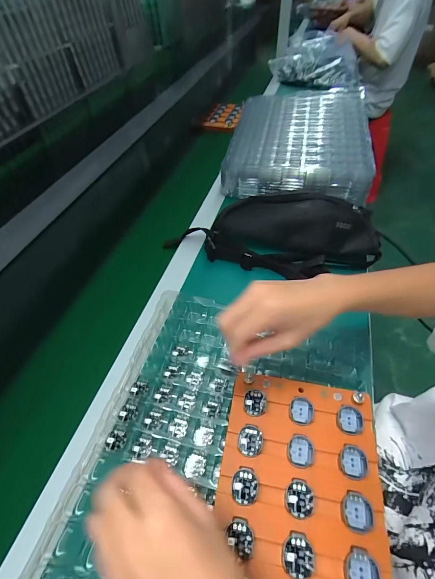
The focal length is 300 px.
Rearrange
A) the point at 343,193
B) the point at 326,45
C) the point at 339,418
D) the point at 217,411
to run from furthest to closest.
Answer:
the point at 326,45 → the point at 343,193 → the point at 217,411 → the point at 339,418

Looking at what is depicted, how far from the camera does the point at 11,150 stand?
95.3cm

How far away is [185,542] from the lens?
7.17 inches

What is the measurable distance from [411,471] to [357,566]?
17.5cm

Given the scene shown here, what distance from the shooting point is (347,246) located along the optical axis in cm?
49.9

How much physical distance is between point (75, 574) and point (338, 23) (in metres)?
2.359

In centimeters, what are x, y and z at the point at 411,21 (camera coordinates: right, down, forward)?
(81.3, -112.3, 125.2)

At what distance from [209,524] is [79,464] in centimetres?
17.7

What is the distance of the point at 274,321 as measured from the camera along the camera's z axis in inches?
10.50

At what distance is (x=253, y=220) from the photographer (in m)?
0.524

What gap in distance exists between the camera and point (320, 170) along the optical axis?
59.5 centimetres

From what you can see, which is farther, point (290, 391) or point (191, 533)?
point (290, 391)

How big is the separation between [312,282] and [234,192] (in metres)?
0.410

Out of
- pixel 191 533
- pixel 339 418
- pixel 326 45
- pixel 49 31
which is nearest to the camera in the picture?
pixel 191 533

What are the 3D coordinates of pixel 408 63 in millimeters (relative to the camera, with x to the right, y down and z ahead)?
(932, -1107, 1461)

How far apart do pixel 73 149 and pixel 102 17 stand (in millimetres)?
523

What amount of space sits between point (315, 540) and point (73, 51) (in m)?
1.508

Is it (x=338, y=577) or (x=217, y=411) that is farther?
(x=217, y=411)

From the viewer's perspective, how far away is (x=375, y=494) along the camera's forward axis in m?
0.276

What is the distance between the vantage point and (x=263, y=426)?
0.317 metres

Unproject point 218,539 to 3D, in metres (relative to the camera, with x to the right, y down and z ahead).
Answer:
(0.001, 0.164, 0.196)

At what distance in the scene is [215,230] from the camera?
54.9 cm

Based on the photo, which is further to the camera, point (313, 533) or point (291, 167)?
point (291, 167)
